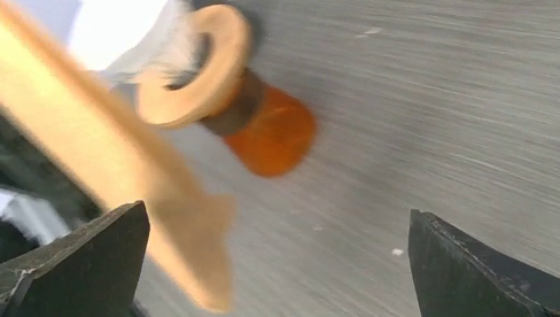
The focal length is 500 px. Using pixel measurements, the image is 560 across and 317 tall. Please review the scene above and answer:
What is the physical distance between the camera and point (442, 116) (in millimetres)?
423

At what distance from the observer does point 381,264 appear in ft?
1.292

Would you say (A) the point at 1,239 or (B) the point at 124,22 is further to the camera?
(A) the point at 1,239

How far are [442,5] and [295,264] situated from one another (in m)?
0.285

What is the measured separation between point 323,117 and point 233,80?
138 mm

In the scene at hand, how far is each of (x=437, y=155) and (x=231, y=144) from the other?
189 mm

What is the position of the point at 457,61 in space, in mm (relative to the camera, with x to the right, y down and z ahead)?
(158, -86, 440)

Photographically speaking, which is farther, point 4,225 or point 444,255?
point 4,225

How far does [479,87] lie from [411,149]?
0.249 ft

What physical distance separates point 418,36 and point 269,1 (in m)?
0.252

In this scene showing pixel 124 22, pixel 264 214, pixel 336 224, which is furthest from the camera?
pixel 264 214

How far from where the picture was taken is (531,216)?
34.3cm

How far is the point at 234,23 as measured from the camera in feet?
1.349

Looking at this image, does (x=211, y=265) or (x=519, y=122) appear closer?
(x=211, y=265)

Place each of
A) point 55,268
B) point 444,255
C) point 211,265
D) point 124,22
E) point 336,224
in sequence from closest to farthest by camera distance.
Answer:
point 55,268
point 444,255
point 211,265
point 124,22
point 336,224

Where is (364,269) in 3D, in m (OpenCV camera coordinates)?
(0.069, 0.090, 0.402)

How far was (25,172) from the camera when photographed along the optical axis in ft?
0.651

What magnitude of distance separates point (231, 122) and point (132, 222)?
12.01 inches

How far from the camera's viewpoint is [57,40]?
2.635ft

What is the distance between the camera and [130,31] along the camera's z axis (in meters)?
0.352

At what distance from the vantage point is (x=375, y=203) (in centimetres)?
42.2

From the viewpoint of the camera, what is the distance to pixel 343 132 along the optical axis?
18.87 inches

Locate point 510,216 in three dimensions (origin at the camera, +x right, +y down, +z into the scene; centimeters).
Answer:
(16.5, 4.1, 35.1)
